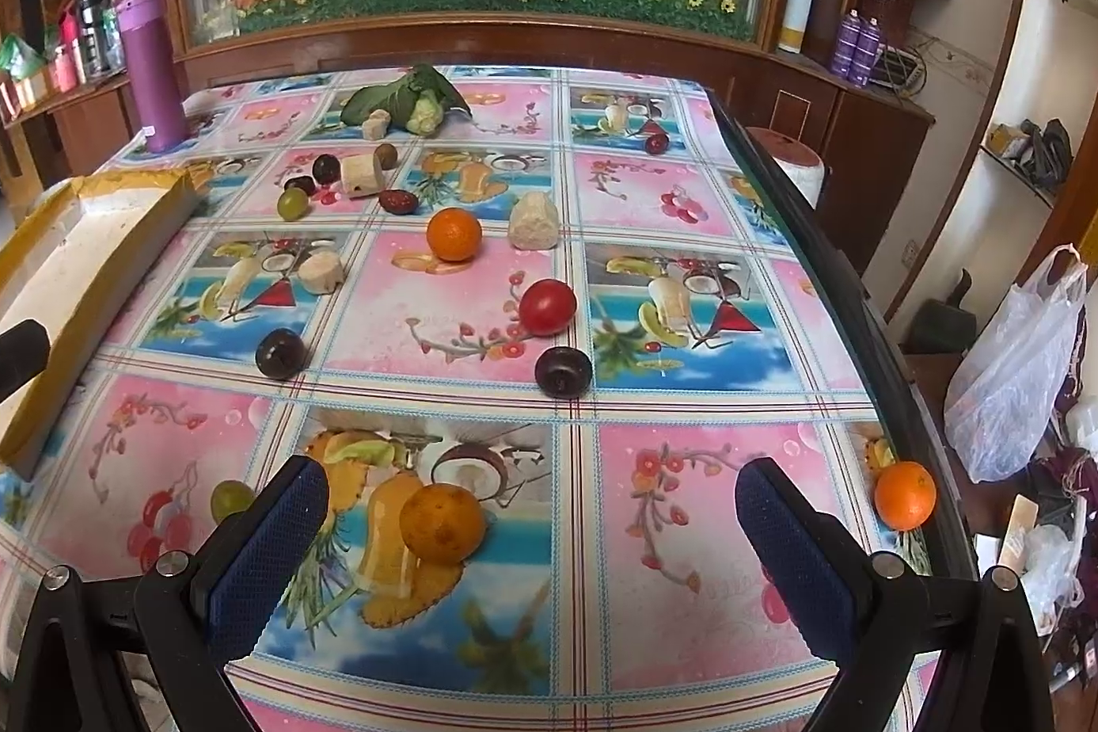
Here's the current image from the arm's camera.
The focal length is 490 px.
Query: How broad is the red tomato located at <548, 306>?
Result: 2.8 cm.
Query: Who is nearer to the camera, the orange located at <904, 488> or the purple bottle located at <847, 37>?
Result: The orange.
